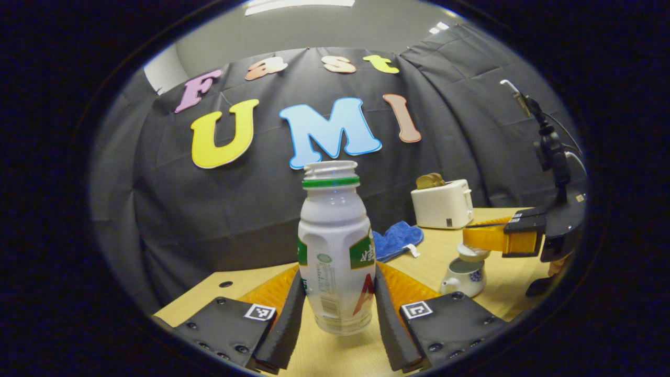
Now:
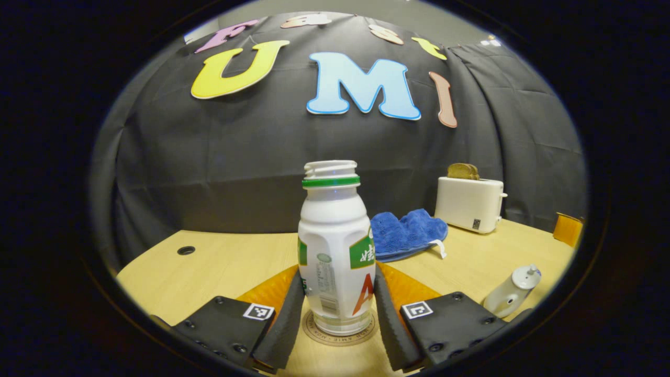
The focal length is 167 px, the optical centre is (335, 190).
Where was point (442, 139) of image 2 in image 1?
[408, 155]
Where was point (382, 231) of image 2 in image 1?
hidden
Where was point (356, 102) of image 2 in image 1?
[325, 151]
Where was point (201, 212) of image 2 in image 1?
[229, 255]
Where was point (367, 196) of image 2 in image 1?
hidden
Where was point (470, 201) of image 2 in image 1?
[439, 205]
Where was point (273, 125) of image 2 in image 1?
[268, 184]
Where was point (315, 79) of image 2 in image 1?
[290, 137]
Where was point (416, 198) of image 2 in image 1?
[397, 213]
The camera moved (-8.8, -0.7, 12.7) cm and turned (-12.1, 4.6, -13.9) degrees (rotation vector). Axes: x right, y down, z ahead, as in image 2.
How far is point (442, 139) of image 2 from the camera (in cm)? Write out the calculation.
In image 1: (408, 155)
Lens distortion: too large to triangulate
Depth by eye ≈ 48.2 cm
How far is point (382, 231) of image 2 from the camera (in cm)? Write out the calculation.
In image 1: hidden, so can't triangulate
Depth by eye ≈ 37.4 cm
